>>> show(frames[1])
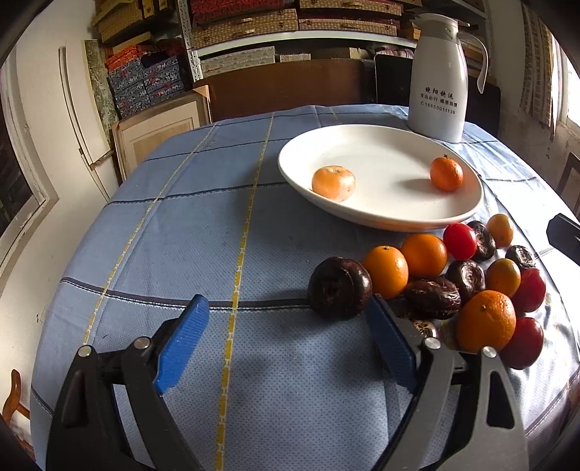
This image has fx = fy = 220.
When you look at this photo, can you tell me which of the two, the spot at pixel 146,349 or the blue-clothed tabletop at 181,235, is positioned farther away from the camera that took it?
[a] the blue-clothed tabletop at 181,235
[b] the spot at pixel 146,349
[a]
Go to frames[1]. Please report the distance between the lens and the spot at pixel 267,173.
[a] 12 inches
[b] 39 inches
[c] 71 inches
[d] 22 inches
[a]
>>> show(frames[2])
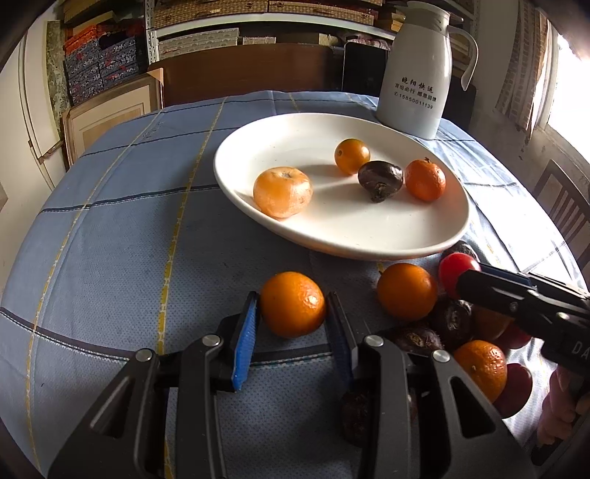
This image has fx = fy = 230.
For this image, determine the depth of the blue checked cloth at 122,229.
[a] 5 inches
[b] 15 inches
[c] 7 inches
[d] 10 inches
[c]
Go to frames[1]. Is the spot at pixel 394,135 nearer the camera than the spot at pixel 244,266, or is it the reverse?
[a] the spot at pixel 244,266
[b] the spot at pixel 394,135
[a]
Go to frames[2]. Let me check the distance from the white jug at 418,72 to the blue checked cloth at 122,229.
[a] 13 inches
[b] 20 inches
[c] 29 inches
[b]
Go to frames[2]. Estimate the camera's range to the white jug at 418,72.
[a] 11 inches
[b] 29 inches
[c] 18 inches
[a]
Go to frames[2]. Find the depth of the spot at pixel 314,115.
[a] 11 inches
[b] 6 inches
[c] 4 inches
[a]
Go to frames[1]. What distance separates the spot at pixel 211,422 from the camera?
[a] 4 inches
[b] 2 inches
[a]
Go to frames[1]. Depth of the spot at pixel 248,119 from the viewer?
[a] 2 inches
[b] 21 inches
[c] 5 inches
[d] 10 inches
[b]
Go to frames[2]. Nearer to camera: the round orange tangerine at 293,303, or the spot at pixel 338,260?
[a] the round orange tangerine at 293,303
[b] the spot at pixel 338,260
[a]
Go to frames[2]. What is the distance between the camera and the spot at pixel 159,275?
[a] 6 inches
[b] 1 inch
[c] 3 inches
[a]
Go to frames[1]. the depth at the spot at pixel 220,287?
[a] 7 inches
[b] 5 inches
[a]
